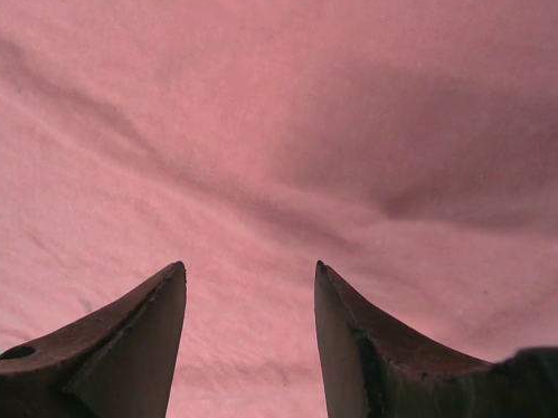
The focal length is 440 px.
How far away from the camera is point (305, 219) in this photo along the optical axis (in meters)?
0.186

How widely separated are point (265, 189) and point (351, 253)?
0.046m

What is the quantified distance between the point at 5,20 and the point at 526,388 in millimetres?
208

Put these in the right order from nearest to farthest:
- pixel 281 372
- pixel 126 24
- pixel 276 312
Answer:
pixel 126 24 < pixel 276 312 < pixel 281 372

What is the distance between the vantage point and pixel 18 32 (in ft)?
0.567

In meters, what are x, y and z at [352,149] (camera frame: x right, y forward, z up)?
(0.027, 0.163, 0.022)

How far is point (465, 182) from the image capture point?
0.159m

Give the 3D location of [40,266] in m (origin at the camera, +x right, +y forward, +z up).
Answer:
(-0.142, 0.255, -0.034)

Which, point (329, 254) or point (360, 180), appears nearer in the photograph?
point (360, 180)

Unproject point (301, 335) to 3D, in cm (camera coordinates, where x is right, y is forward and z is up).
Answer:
(1.1, 22.6, -6.5)

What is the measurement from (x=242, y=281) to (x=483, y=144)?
0.404 feet

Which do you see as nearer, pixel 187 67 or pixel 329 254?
pixel 187 67

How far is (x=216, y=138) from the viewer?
0.176 m

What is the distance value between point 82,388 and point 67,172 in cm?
16.6

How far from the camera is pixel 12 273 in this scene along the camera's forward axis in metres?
0.267

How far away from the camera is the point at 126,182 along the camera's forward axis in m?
0.201

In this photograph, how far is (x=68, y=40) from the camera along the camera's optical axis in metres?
0.169

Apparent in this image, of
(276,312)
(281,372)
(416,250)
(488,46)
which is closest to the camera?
(488,46)

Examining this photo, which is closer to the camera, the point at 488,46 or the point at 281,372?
the point at 488,46

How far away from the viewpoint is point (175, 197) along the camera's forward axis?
0.650 ft

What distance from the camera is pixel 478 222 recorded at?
0.166 m

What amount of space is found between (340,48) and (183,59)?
57 mm

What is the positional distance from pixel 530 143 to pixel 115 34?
0.151 meters
